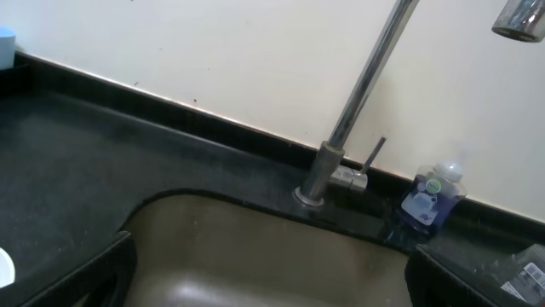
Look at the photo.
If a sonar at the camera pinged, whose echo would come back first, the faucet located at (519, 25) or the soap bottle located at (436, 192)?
The faucet
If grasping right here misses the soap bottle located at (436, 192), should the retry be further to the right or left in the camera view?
Right
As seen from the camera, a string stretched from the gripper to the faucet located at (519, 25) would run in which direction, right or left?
Right
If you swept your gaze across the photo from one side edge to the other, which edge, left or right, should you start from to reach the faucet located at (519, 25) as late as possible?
Left
